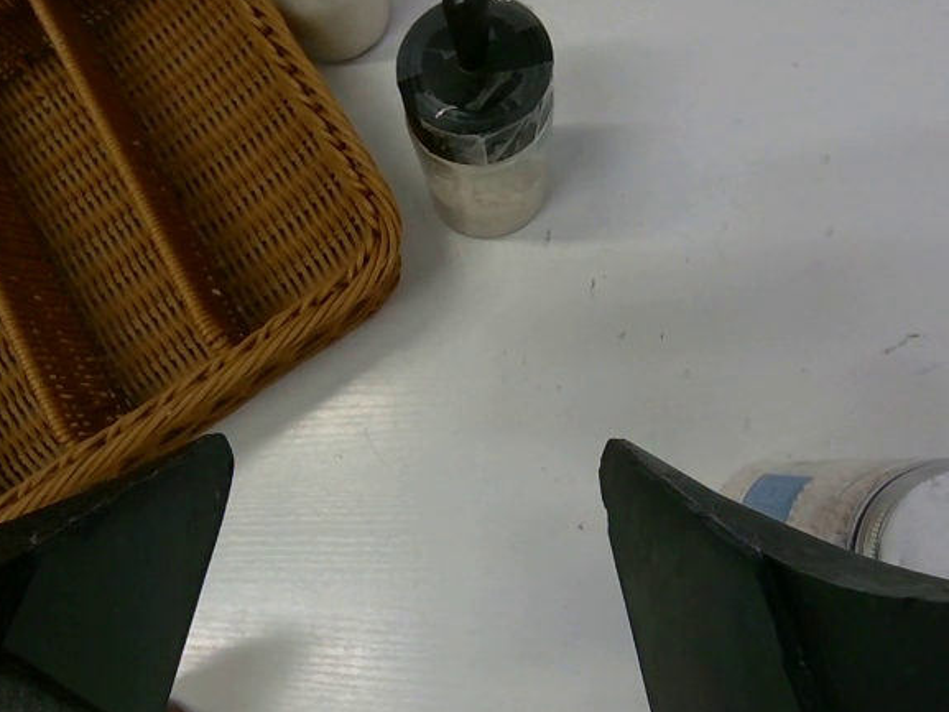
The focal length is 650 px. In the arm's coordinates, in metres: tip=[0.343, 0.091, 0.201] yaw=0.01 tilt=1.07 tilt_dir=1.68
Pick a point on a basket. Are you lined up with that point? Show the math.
Basket: at (147, 214)
Going straight down, the gripper lands at: (489, 474)
Offset right in the picture ~ -0.159 m
Offset up in the picture ~ 0.123 m
Picture right, in the arm's axes = (cos(yaw), sin(yaw)) = (cos(0.01), sin(0.01)) = (1.000, 0.010)
Picture up, in the arm's axes = (-sin(yaw), cos(yaw)) = (-0.010, 1.000)
Move = offset right * picture right + offset up * picture up = -0.159 * (1.000, 0.010) + 0.123 * (-0.010, 1.000) = (-0.160, 0.121) m
New position = tip + move = (0.343, 0.091) + (-0.160, 0.121) = (0.183, 0.212) m
Distance to move = sqrt((-0.160)**2 + 0.121**2) = 0.201 m
Lined up (within 0.02 m)? 0.201 >= 0.02, so no
